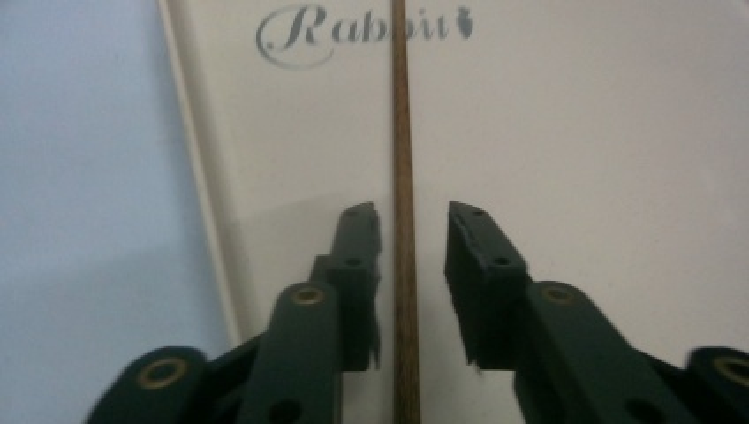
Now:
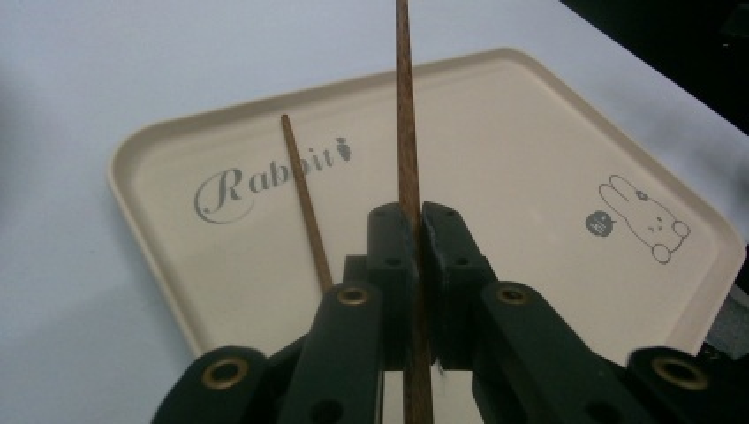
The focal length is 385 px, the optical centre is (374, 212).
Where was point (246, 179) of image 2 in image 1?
[330, 22]
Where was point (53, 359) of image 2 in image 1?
[33, 169]
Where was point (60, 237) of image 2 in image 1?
[82, 27]
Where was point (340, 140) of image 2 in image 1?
[462, 10]
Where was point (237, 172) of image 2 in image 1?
[321, 11]
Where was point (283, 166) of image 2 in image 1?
[381, 21]
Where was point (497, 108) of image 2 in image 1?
[681, 31]
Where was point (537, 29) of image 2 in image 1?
out of view
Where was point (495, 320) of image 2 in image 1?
on the gripper
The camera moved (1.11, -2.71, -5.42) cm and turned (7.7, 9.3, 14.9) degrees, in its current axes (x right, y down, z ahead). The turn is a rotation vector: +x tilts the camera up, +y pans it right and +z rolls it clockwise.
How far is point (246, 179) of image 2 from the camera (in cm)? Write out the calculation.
Match in image 1: (330, 22)
Lens distortion: small
Corrected for the turn = (330, 22) rotated by (-7.7, -9.3, -14.9) degrees = (229, 101)
Shift in y = 101 - 179 = -78 px
Pixels from centre = 101 - 212 = -111 px
Depth = (focal length * move down - pixels from centre * move ahead) / shift = (385 * (-2.71) - (-111) * (-5.42)) / (-78) = (-1043.35 - 601.62) / (-78) = -1644.97 / (-78) = 21.1 cm
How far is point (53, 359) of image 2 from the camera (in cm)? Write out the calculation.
Match in image 1: (33, 169)
Lens distortion: small
Corrected for the turn = (33, 169) rotated by (-7.7, -9.3, -14.9) degrees = (-95, 333)
Shift in x = -95 - 53 = -148 px
Pixels from centre = -95 - 374 = -469 px
Depth = (focal length * move right - pixels from centre * move ahead) / shift = (385 * 1.11 - (-469) * (-5.42)) / (-148) = (427.35 - 2541.98) / (-148) = -2114.63 / (-148) = 14.3 cm
